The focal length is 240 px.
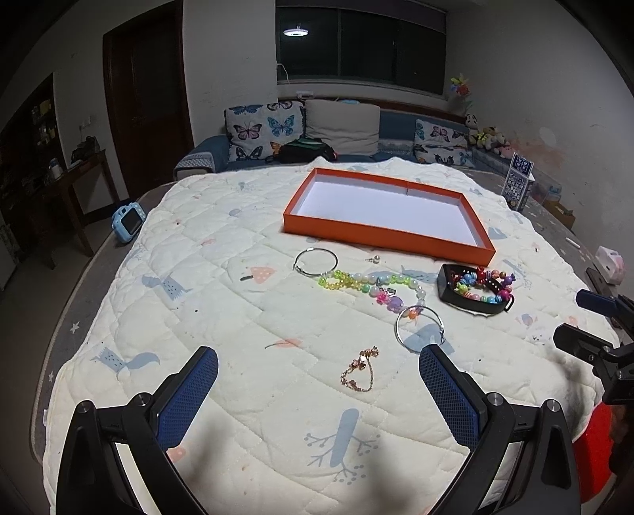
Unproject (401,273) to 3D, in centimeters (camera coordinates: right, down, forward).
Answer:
(9.9, -0.2, 27.8)

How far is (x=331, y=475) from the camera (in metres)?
0.127

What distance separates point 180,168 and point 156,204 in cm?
93.8

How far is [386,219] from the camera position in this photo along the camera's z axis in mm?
362

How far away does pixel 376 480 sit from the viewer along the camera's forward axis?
0.122m

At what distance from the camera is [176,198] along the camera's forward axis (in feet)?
1.462

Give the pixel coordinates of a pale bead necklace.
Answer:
(369, 282)

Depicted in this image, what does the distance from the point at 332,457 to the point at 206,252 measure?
11.08 inches

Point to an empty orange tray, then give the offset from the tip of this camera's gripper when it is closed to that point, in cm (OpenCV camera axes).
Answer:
[380,235], offset (8.0, -8.6, 16.9)

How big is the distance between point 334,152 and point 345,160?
0.099 meters

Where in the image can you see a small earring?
(375,260)

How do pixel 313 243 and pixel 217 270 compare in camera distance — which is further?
pixel 313 243

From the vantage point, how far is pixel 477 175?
62.1 centimetres

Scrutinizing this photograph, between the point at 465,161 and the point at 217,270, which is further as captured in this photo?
the point at 465,161

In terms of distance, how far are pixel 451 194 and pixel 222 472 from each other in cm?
53.0

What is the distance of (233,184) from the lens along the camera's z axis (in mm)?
473

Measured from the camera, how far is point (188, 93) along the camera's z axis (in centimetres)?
139.9

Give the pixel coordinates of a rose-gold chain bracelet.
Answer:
(359, 374)

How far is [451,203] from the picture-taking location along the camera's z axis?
41.7 centimetres

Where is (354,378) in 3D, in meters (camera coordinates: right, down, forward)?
(0.030, 0.084, 0.185)

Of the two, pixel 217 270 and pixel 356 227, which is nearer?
pixel 217 270
